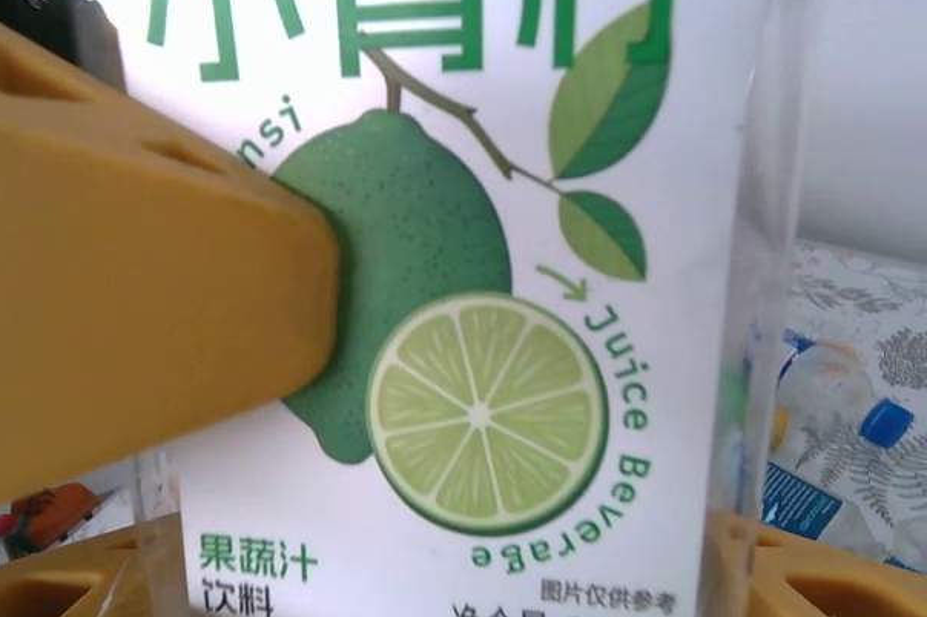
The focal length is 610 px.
**The gripper tips — how far from the lime label near (468, 511)?**
3.9 centimetres

